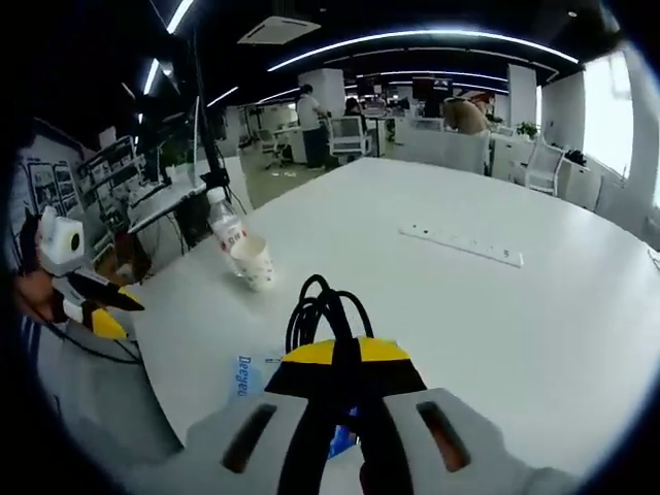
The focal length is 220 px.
Operator: Along the viewing direction, how far away is the surface at <501, 307> (cm)? Leave out the unit.
Robot: 27.1
Operator: What's the depth of the surface at <308, 55> in this frame (cm)? Leave out the unit.
Robot: 327.4
Operator: How far would I have to move to get from the surface at <309, 270> to the surface at <501, 307> in a straight line (cm)? Leave out the unit.
Robot: 34.9
Operator: For the log: distance between the surface at <484, 150> and the surface at <270, 137> (cm)? Leave out the unit.
Robot: 462.7
Operator: At what distance from the camera does the surface at <309, 270> appear (cm)? Leave out the unit.
Robot: 40.4
Operator: what is distance between the surface at <250, 362> and the surface at <441, 96>
I need it in cm. Leave out the unit.
Robot: 361.6
